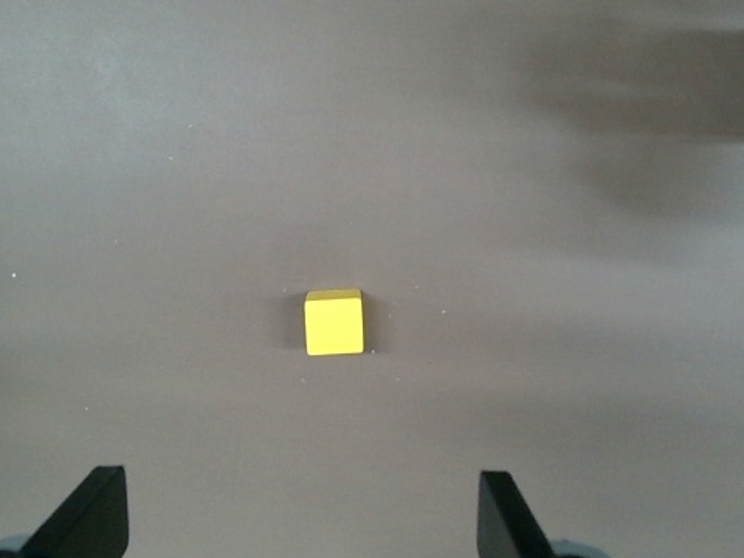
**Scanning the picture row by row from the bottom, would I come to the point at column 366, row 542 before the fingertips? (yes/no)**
yes

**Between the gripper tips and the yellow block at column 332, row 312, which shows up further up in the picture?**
the yellow block at column 332, row 312

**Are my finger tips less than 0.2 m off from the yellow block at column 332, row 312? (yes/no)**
no

